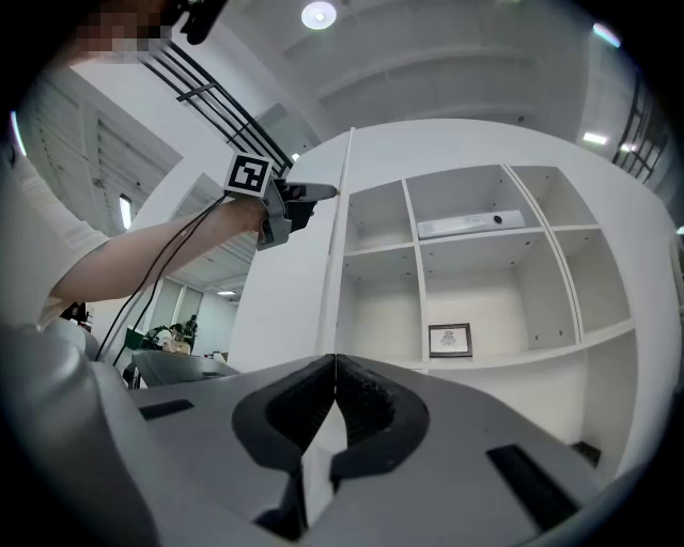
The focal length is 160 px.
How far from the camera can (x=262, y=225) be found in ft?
0.859

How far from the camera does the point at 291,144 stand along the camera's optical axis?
9.387 ft

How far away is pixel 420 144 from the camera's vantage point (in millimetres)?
975

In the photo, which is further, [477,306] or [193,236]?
[477,306]

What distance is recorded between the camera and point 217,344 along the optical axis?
493.4 centimetres

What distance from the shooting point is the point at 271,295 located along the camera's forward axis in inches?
40.04

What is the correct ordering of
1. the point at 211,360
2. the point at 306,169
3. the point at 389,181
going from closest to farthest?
the point at 389,181, the point at 211,360, the point at 306,169

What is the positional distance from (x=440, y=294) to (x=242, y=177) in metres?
0.667

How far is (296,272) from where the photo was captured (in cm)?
98.2

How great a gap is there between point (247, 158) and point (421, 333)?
2.188ft

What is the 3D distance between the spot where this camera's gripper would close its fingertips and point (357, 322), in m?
0.567

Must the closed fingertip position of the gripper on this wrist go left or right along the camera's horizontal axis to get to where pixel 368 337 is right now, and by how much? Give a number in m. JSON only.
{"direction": "right", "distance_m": 0.113}

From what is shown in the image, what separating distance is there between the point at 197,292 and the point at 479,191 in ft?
24.380

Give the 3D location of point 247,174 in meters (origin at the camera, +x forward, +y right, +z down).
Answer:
(0.202, -0.142, -0.153)

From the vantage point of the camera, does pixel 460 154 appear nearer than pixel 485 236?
No

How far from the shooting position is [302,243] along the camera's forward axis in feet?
3.537

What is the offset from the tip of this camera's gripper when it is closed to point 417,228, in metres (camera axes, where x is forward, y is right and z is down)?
(0.335, 0.232, -0.192)

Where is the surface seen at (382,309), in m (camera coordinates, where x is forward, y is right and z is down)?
(0.626, 0.164, 0.137)

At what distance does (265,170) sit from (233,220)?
0.096 m

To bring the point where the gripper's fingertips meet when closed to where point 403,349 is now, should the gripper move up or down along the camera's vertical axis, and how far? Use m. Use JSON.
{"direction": "down", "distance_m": 0.217}

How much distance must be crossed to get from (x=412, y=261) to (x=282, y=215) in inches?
16.37

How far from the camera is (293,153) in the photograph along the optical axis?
3044mm

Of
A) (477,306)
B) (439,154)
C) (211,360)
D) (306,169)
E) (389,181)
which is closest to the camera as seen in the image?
(477,306)

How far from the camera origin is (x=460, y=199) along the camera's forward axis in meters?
0.568

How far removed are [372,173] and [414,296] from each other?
94.0cm

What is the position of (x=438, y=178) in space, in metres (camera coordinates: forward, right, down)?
(0.516, 0.378, -0.373)

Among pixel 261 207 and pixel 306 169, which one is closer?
pixel 261 207
